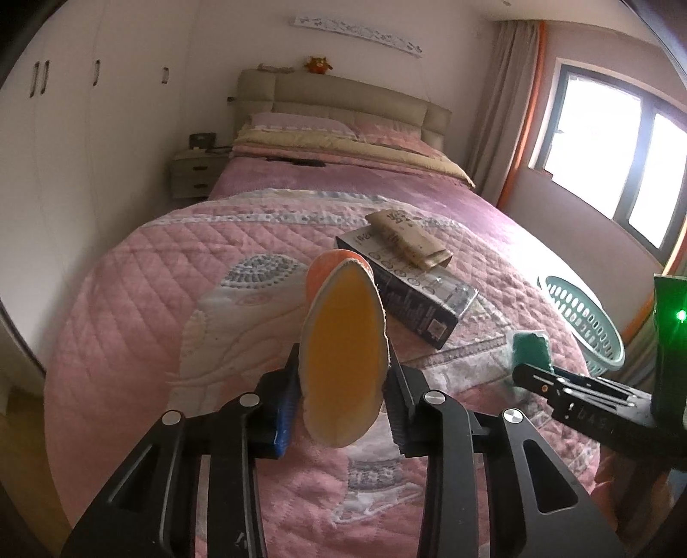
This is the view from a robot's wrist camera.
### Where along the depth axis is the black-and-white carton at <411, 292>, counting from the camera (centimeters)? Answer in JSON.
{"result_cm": 20.3}

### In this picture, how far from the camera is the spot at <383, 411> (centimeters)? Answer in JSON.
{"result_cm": 15.5}

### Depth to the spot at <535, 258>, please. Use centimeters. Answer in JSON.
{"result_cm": 98.0}

